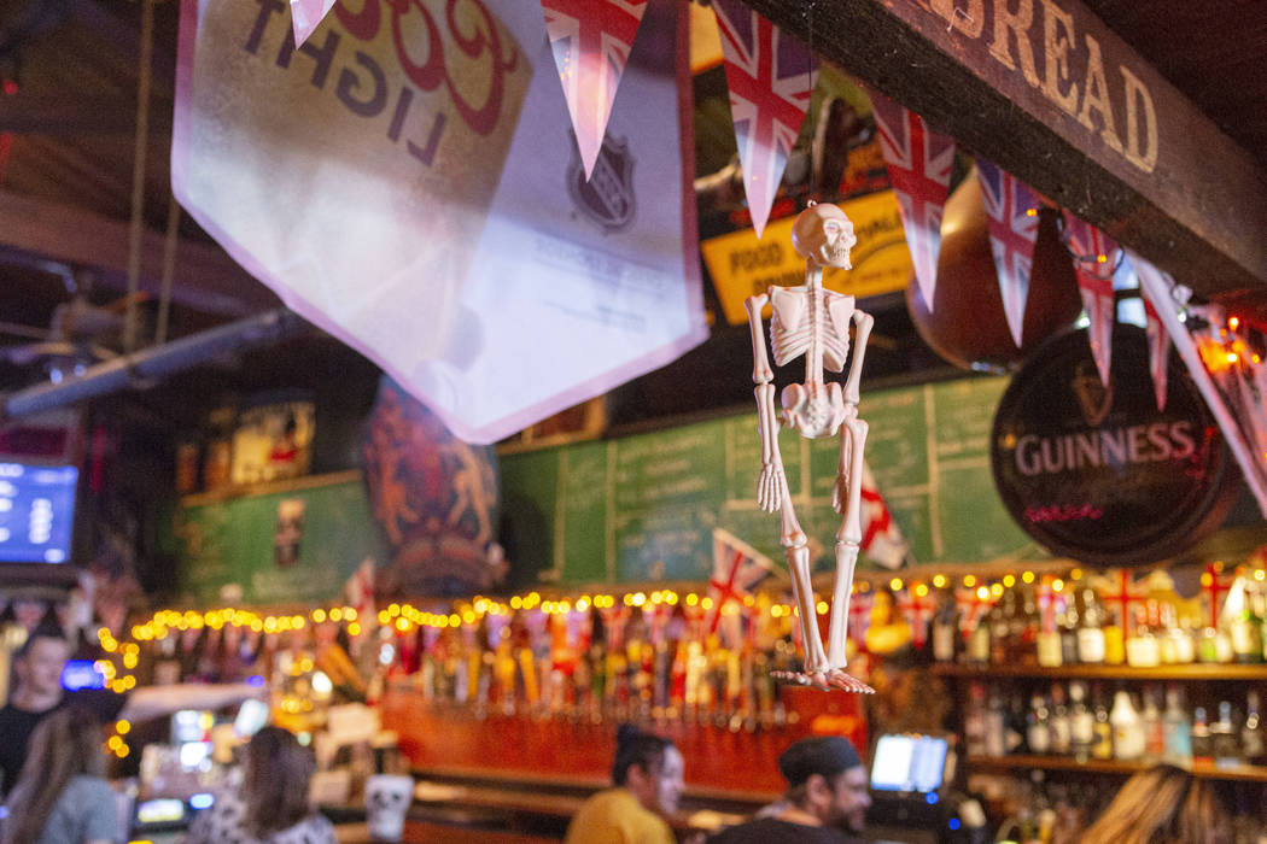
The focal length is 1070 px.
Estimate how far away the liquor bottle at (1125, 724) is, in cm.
489.1
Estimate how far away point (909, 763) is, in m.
4.945
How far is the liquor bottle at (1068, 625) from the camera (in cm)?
519.9
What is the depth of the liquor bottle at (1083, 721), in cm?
498.4
